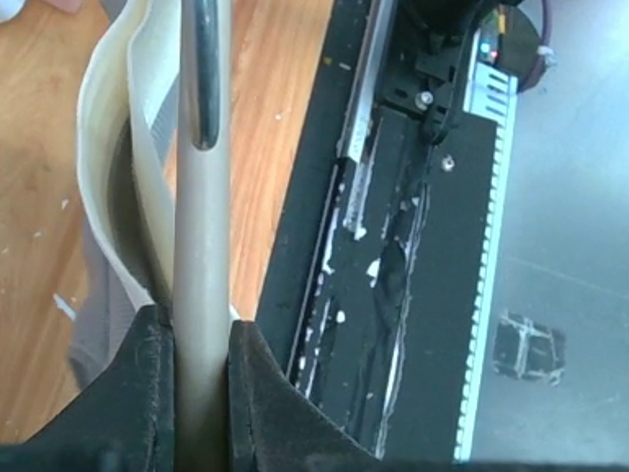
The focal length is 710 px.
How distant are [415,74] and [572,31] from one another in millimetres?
179

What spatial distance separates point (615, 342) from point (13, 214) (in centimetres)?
44.0

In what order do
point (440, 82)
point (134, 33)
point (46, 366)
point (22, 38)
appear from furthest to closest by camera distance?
1. point (440, 82)
2. point (22, 38)
3. point (46, 366)
4. point (134, 33)

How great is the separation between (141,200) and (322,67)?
1.328 ft

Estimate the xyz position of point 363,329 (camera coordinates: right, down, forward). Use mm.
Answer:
(30, 62, 481)

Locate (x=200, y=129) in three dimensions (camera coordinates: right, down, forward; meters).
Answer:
(-0.020, -0.018, 0.121)

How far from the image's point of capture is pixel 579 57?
25.12 inches

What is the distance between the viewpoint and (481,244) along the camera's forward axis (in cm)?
53.7

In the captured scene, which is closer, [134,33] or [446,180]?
[134,33]

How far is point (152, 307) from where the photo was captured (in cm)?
13.4

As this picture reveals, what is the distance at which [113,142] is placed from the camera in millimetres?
161

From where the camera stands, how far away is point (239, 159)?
482mm

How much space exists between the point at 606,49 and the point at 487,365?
32.0 centimetres

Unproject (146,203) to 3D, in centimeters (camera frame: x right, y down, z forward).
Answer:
(-3.8, -0.7, 15.3)

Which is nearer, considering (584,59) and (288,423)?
(288,423)

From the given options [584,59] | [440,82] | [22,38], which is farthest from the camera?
[584,59]

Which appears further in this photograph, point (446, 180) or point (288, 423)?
point (446, 180)

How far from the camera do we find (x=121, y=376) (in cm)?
10.1

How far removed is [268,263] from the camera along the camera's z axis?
472mm

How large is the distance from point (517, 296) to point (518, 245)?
4.0 centimetres

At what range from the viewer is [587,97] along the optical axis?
0.627 metres

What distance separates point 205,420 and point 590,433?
47.9 centimetres

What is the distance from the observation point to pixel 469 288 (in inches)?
20.53
